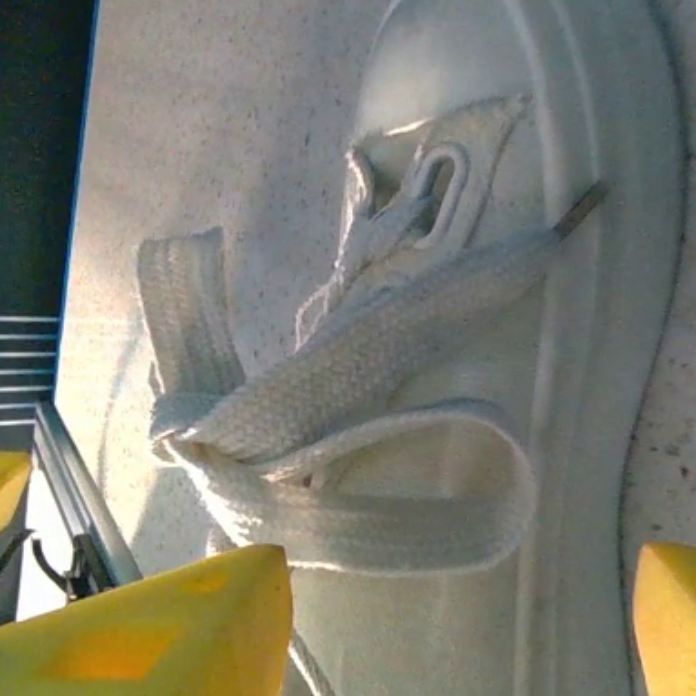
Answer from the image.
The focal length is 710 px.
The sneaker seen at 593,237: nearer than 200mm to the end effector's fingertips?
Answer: Yes.
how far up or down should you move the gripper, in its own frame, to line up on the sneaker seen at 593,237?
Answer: Up 21mm.
